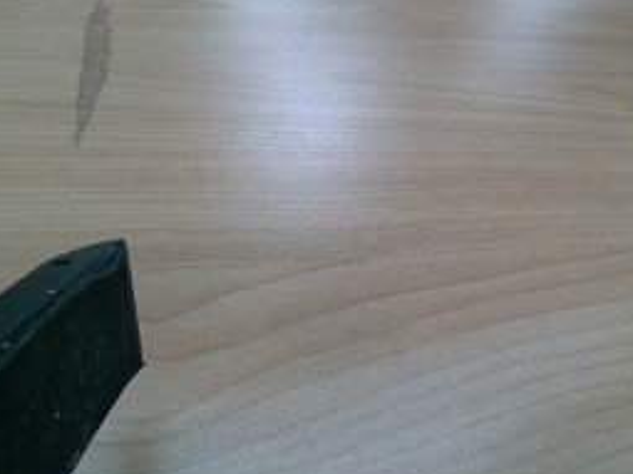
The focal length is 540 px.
Question: If you stretched a string from the pale scuff at (x=90, y=68) straight to the spot at (x=179, y=375), how long would it be? A rough figure will do.
Answer: Straight line: 126 mm.

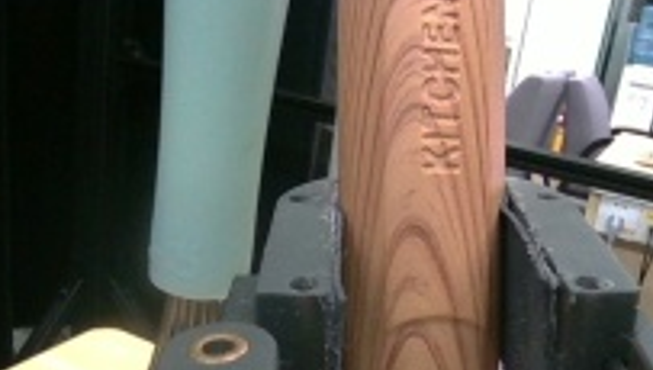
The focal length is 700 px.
Question: If you stretched a string from the wooden handle at (x=423, y=156) straight to the teal whisk handle at (x=223, y=59), how long would it be? A rough figure will do.
Answer: Straight line: 59 mm.

